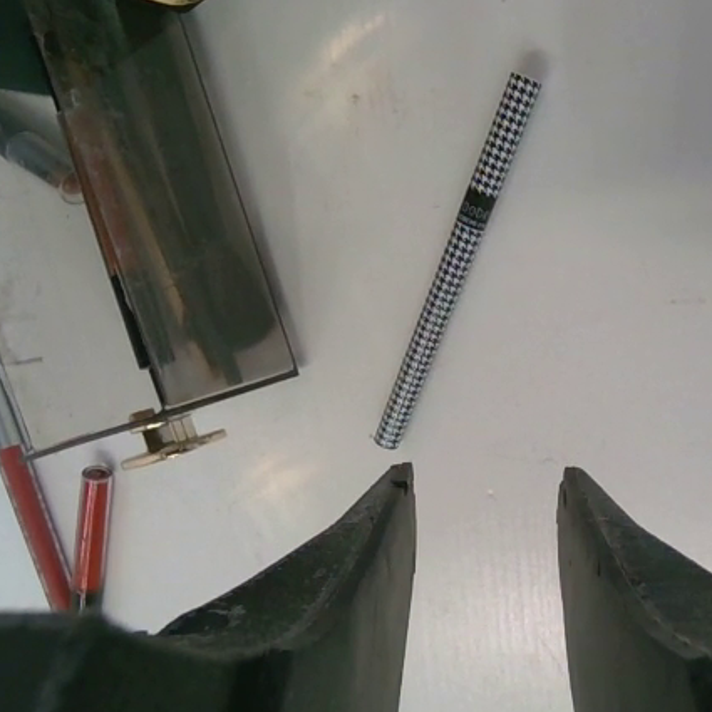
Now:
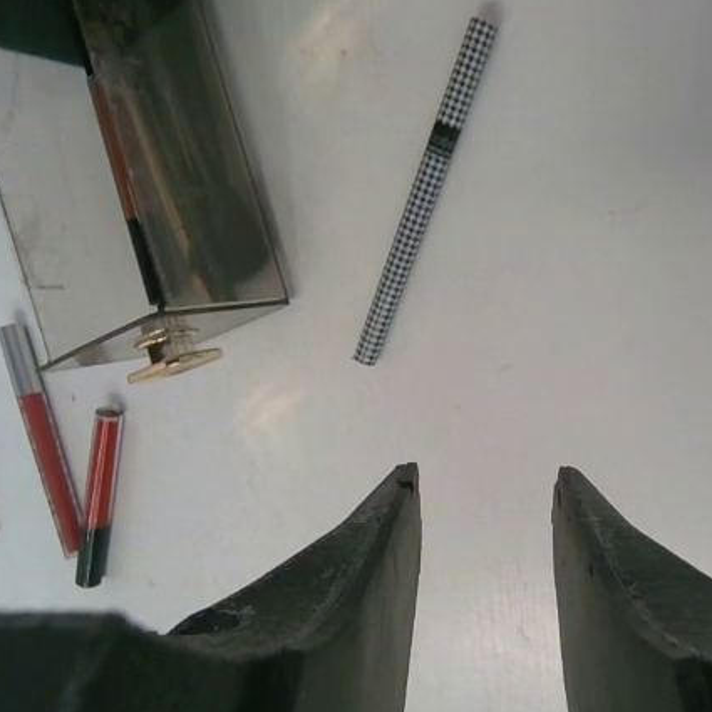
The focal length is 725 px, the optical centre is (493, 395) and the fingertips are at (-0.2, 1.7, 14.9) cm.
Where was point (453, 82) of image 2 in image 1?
[489, 147]
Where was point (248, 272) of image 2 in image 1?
[251, 340]
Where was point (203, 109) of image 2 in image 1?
[194, 160]
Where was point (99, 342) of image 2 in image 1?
[91, 437]
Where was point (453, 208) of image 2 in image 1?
[486, 279]
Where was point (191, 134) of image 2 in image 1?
[183, 190]
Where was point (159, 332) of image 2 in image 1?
[155, 416]
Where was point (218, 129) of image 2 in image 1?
[212, 180]
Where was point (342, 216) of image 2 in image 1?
[358, 282]
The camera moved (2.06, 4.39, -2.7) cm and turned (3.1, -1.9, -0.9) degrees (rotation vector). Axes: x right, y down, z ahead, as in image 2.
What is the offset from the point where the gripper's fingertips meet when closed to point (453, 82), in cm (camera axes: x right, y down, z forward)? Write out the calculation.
Same point in image 1: (489, 147)
Lens distortion: small
With the camera's turn undone = (489, 147) rotated by (-3.1, 1.9, 0.9) degrees = (516, 190)
Shift in y = 190 − 82 = 108 px
Pixels from centre = 190 − 395 = -205 px
Depth = (focal length × move down − pixels from centre × move ahead) / shift = (725 × 4.39 − (-205) × (-2.7)) / 108 = (3182.75 − 553.5) / 108 = 2629.25 / 108 = 24.3 cm
Right of the camera = (x − centre x) × depth / focal length = (453 − 493) × 24.3 / 725 = -1.3 cm
Down from the camera = (y − centre y) × depth / focal length = (82 − 395) × 24.3 / 725 = -10.5 cm
Offset = (right, down, depth) − fingertips = (-1.3, -10.5, 24.3) − (-0.2, 1.7, 14.9) = (-1.1, -12.2, 9.4) cm
Would the fingertips close on that exact spot? no
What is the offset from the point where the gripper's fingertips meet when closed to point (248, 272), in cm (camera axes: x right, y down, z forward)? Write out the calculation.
Same point in image 1: (251, 340)
Lens distortion: small
With the camera's turn undone = (251, 340) rotated by (-3.1, 1.9, 0.9) degrees = (279, 376)
Shift in y = 376 − 272 = 104 px
Pixels from centre = 376 − 395 = -19 px
Depth = (focal length × move down − pixels from centre × move ahead) / shift = (725 × 4.39 − (-19) × (-2.7)) / 104 = (3182.75 − 51.3) / 104 = 3131.45 / 104 = 30.1 cm
Right of the camera = (x − centre x) × depth / focal length = (248 − 493) × 30.1 / 725 = -10.2 cm
Down from the camera = (y − centre y) × depth / focal length = (272 − 395) × 30.1 / 725 = -5.1 cm
Offset = (right, down, depth) − fingertips = (-10.2, -5.1, 30.1) − (-0.2, 1.7, 14.9) = (-10.0, -6.8, 15.2) cm
Would the fingertips close on that exact spot? no
